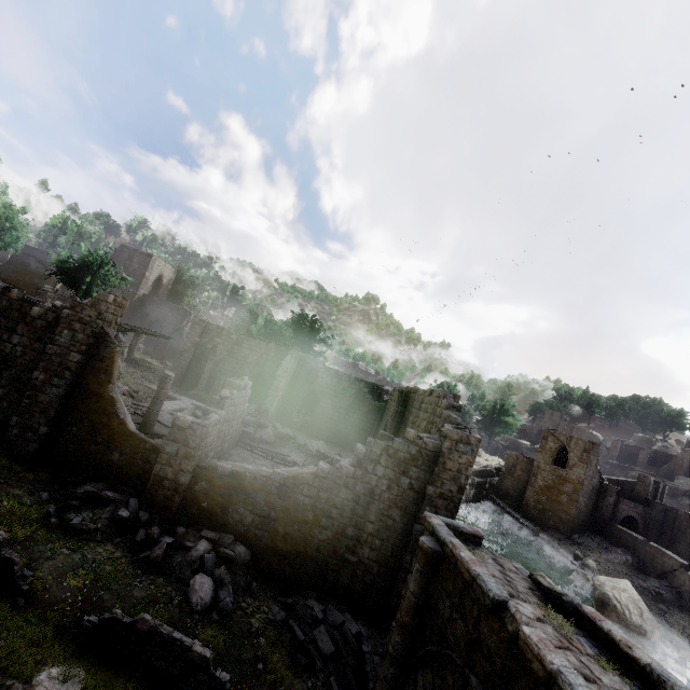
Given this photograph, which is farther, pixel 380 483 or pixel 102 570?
pixel 380 483

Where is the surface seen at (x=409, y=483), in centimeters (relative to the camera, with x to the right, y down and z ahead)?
(241, 520, 1295)

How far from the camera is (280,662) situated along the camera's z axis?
9.37 meters

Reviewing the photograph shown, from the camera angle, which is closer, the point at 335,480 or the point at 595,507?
the point at 335,480

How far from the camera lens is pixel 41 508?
10.8 metres

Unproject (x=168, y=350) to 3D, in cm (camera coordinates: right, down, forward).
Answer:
(-2178, 73, 4262)

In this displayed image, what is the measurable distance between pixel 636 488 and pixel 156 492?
5583cm

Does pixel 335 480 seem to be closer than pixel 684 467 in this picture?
Yes

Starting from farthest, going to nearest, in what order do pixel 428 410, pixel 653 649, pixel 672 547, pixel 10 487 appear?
pixel 672 547 > pixel 653 649 > pixel 428 410 > pixel 10 487

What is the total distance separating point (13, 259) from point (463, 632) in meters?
54.2

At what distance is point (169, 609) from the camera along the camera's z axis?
9398 millimetres

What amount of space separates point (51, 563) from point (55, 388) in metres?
6.41

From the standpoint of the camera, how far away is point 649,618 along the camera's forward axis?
1027 inches

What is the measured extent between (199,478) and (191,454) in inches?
39.1

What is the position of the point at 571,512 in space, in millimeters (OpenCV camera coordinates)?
(26230, 19377, 39875)

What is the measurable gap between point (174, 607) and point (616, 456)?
88.2m

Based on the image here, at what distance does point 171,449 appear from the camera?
12609 millimetres

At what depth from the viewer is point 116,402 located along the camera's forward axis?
13.3 meters

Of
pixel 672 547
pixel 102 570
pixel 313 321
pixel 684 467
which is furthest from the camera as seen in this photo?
pixel 684 467

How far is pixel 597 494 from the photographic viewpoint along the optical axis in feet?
137

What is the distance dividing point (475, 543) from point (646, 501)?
50.3 meters

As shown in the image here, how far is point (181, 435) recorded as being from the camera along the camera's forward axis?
41.7ft

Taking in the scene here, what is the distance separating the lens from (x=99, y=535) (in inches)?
420
